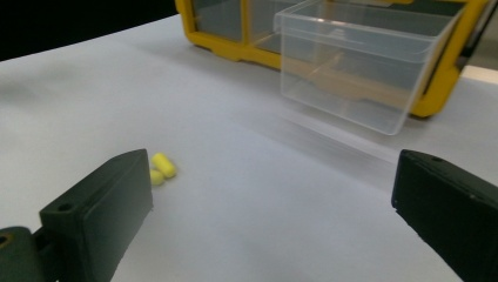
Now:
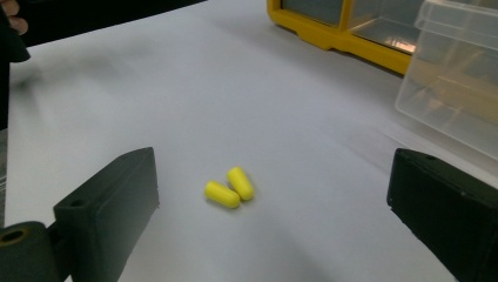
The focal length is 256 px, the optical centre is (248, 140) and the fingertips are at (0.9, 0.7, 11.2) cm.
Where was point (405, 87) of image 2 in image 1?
[284, 79]
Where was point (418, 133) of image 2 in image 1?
[306, 113]
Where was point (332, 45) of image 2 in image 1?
[240, 57]
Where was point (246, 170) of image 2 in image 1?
[169, 157]
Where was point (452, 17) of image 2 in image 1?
[304, 25]
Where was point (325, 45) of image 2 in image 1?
[235, 57]
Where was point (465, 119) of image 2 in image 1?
[337, 100]
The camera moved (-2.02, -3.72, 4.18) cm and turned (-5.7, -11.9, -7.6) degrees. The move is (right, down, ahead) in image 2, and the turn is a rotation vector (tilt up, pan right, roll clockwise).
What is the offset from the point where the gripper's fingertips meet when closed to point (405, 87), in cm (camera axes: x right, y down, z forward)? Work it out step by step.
In image 1: (284, 79)
Lens distortion: small
Without the rotation = (284, 79) rotated by (5.7, 11.9, 7.6) degrees = (353, 56)
Disparity in x = 353 - 405 = -52 px
Pixels from centre = 353 - 248 = 105 px
Depth = (focal length × move right - pixels from centre × move ahead) / disparity = (256 × (-2.02) - 105 × 4.18) / (-52) = (-517.12 - 438.9) / (-52) = -956.02 / (-52) = 18.4 cm
Right of the camera = (x - centre x) × depth / focal length = (405 - 248) × 18.4 / 256 = 11.3 cm
Down from the camera = (y - centre y) × depth / focal length = (87 - 140) × 18.4 / 256 = -3.8 cm
Offset = (right, down, depth) - fingertips = (11.3, -3.8, 18.4) - (0.9, 0.7, 11.2) = (10.4, -4.5, 7.2) cm
Between the fingers? no
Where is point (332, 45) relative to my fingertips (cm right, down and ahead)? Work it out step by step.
In image 1: (240, 57)
Lens distortion: small
Without the rotation = (240, 57) rotated by (5.7, 11.9, 7.6) degrees = (308, 29)
Disparity in x = 308 - 332 = -24 px
Pixels from centre = 308 - 248 = 60 px
Depth = (focal length × move right - pixels from centre × move ahead) / disparity = (256 × (-2.02) - 60 × 4.18) / (-24) = (-517.12 - 250.8) / (-24) = -767.92 / (-24) = 32.0 cm
Right of the camera ≈ 10.6 cm
Down from the camera ≈ -12.0 cm
Offset = (right, down, depth) - fingertips = (10.6, -12.0, 32.0) - (0.9, 0.7, 11.2) = (9.7, -12.7, 20.8) cm
Between the fingers? no
